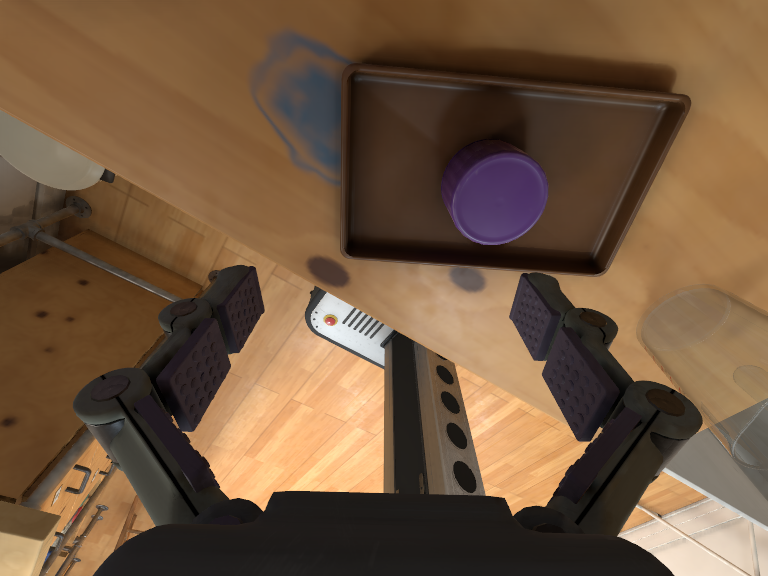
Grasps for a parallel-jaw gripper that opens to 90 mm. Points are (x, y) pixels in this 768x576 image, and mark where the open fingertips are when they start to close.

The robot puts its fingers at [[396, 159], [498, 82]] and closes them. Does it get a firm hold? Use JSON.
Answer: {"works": false, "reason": "misses"}

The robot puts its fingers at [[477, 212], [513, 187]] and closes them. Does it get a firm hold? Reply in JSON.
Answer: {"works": false, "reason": "too_narrow"}

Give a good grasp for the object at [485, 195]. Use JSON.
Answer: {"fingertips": [[441, 227], [536, 139]]}

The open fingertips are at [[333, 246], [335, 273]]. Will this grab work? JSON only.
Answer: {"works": false, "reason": "slips"}

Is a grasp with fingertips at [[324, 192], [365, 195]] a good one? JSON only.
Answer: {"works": true}

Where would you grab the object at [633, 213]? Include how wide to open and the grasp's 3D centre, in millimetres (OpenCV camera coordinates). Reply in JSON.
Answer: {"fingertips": [[508, 108], [521, 55]], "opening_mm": 26, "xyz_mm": [76, -120, 193]}

